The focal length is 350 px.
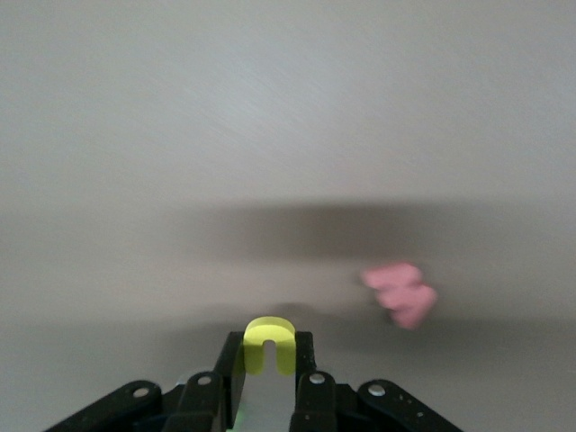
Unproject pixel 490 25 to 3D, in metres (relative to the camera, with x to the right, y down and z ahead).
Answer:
(0.092, -0.090, 0.160)

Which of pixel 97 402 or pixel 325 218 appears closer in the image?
pixel 97 402

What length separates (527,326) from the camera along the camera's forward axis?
0.185 m

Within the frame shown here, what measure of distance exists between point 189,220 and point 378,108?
4.35 inches

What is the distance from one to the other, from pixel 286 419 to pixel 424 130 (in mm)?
177

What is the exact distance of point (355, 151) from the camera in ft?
0.566

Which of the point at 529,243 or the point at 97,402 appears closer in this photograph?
the point at 97,402

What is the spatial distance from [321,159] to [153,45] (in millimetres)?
99

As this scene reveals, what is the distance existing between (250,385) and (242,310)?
1.83 inches

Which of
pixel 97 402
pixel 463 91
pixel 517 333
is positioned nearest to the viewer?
pixel 97 402

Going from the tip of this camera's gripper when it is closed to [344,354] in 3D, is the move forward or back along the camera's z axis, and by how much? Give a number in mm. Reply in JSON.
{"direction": "forward", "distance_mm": 28}

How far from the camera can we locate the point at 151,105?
17.3cm

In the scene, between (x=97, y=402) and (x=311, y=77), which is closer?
(x=97, y=402)

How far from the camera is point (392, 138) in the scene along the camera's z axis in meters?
0.171

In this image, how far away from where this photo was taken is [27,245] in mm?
189

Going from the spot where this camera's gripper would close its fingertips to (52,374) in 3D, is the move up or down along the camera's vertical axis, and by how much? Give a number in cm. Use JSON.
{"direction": "down", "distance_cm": 2.9}

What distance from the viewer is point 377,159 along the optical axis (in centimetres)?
17.3

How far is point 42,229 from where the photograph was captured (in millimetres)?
187

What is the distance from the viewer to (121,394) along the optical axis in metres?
0.108

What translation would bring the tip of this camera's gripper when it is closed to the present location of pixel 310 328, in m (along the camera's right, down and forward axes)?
(0.021, -0.003, 0.026)

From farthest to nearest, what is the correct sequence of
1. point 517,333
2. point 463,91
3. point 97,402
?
point 517,333
point 463,91
point 97,402

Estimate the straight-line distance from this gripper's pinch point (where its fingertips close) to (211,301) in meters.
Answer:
0.045

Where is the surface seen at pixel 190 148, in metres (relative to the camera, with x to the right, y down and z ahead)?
(-0.051, -0.036, 0.176)

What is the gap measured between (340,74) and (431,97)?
0.045 meters

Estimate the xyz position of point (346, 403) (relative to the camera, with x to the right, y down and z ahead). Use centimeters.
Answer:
(1.8, 5.9, 11.1)

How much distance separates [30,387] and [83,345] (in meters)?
0.045

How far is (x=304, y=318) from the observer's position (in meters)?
0.189
